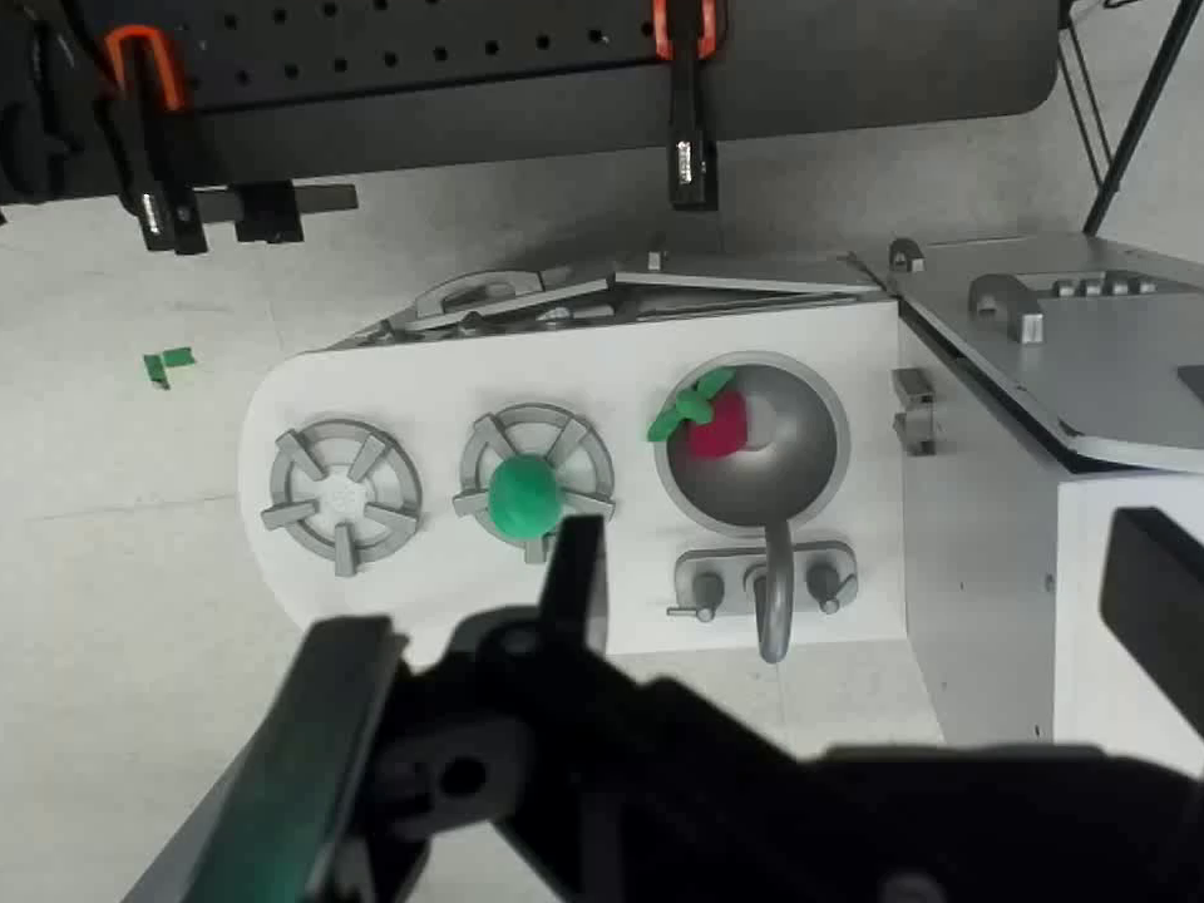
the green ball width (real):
61 millimeters
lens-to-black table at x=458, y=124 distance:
545 millimeters
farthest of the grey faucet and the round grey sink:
the round grey sink
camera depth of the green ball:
713 millimeters
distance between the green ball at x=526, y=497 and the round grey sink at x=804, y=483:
231 millimeters
